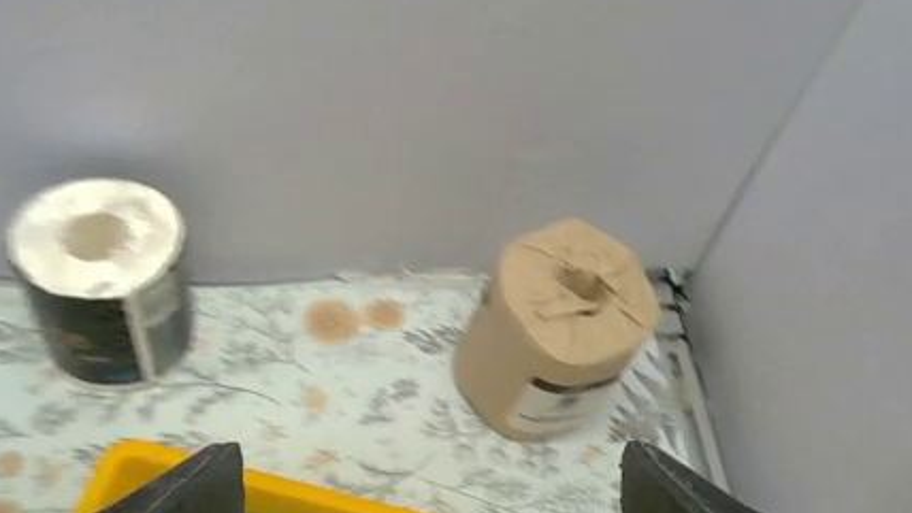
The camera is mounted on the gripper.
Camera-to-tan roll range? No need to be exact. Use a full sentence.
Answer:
Looking through the camera, the tan roll is about 503 mm away.
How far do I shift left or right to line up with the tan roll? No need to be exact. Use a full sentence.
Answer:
For the fingers to line up with the tan roll, the hand should shift 71 mm to the right.
